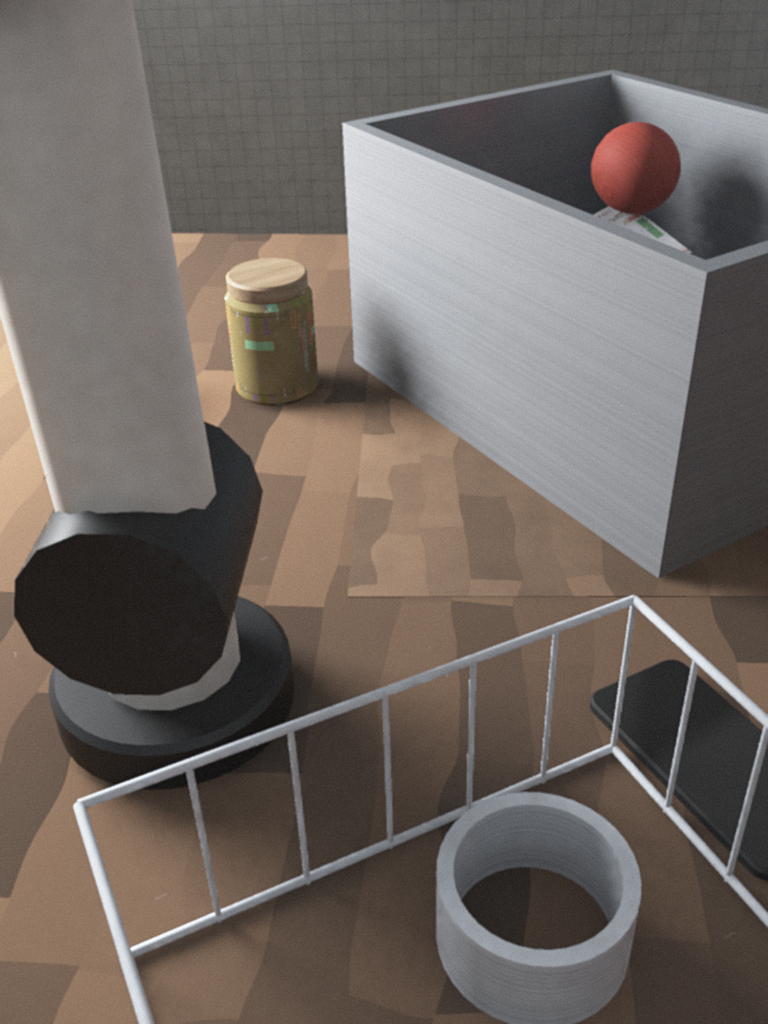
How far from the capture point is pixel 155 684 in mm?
540

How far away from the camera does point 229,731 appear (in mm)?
565

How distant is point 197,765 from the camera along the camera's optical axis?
443mm

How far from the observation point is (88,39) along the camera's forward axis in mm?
390

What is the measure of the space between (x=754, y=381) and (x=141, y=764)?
438 millimetres

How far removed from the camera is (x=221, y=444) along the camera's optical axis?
57.5 centimetres

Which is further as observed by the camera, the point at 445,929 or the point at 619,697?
the point at 619,697

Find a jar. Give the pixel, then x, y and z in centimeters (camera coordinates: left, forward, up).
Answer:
(272, 331), at (9.4, 87.8, 15.2)

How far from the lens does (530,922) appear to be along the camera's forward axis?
1.646 ft

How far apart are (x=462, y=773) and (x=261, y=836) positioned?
0.377 feet

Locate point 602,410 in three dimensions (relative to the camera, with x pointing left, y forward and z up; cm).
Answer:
(-14.8, 70.3, 6.9)

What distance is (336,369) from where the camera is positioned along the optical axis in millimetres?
980

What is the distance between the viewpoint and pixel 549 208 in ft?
2.234

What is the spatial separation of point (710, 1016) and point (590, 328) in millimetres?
411

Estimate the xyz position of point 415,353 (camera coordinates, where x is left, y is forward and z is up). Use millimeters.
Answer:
(-27, 889, 135)

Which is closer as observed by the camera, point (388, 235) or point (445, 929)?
point (445, 929)

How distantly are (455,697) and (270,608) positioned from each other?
0.147 m

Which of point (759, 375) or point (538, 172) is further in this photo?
point (538, 172)
